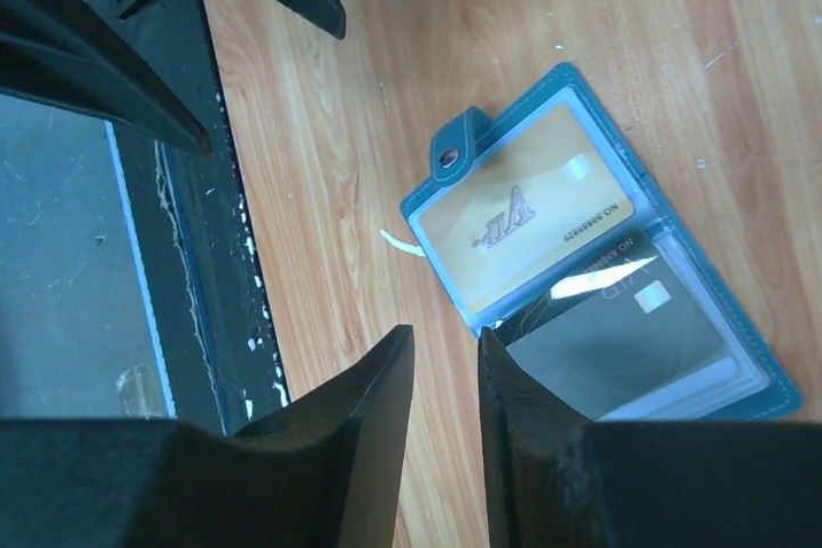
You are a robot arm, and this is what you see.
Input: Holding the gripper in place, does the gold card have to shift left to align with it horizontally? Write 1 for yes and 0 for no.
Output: 1
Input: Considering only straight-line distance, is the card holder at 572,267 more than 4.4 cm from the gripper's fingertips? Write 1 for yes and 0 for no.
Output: 1
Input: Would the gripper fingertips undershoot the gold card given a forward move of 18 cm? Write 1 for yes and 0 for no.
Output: 0
